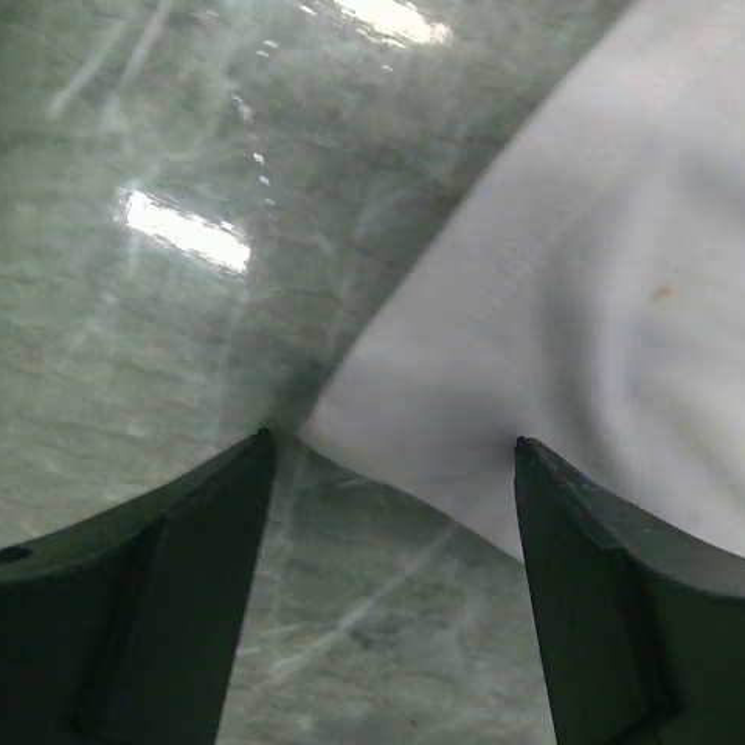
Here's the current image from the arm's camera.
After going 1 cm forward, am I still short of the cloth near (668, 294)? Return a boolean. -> True
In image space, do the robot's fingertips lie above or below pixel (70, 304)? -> The robot's fingertips appear below pixel (70, 304) in the camera image.
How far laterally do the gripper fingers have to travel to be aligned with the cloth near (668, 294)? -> Roughly 63 mm to the right.
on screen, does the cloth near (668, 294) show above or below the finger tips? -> The cloth near (668, 294) appears above the finger tips in the photo.
